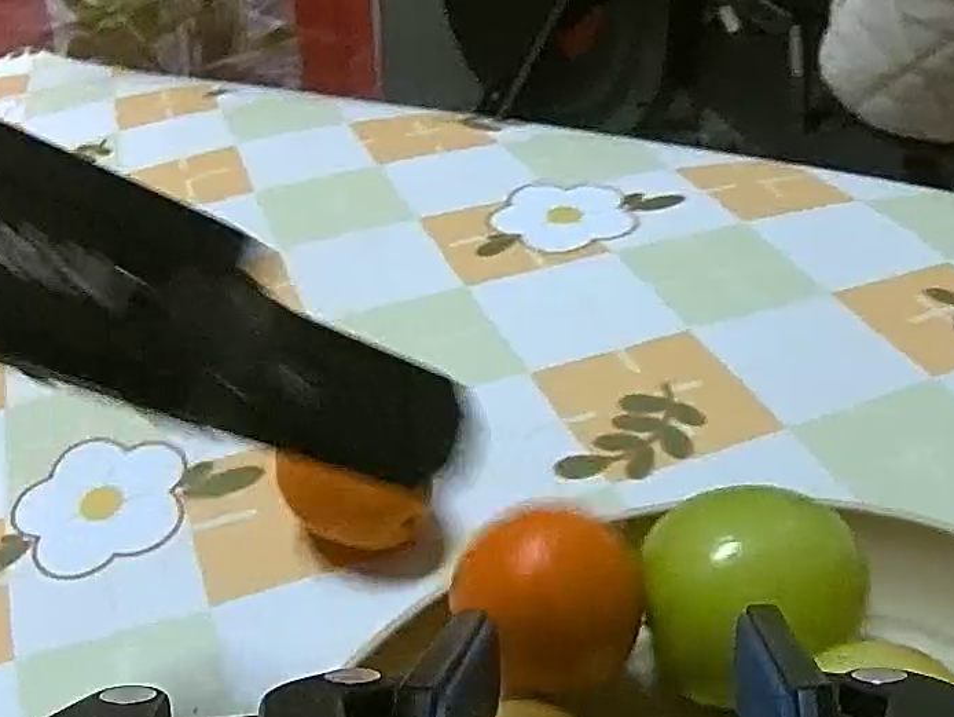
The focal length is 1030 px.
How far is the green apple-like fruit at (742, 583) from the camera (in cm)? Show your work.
Real span: about 4.5 cm
Endpoints: (652, 635), (848, 523)
Apparent span = sqrt((848 - 652)^2 + (635 - 523)^2) = 226 px
Distance = focal length * real span / apparent span = 1030 * 4.5 / 226 = 20.5 cm
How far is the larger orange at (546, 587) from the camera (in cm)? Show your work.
Real span: about 3.5 cm
Endpoints: (546, 507), (546, 694)
Apparent span = 694 - 507 = 187 px
Distance = focal length * real span / apparent span = 1030 * 3.5 / 187 = 19.3 cm
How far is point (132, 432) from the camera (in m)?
0.289
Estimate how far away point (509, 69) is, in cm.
137.8
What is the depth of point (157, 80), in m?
0.533
